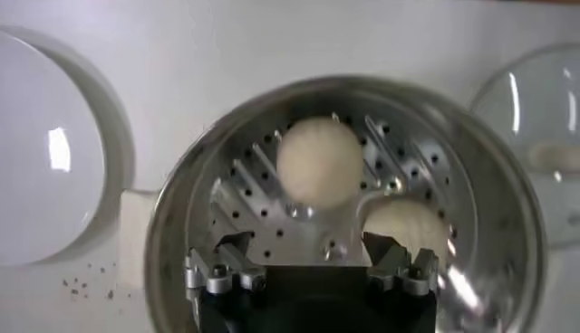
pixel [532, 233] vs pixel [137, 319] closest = Pixel [532, 233]
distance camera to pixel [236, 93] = 40.5 cm
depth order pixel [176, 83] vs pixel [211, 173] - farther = Pixel [176, 83]
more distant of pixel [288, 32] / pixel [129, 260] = Pixel [288, 32]
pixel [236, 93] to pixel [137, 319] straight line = 38.4 cm
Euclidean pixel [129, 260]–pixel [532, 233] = 31.7 cm
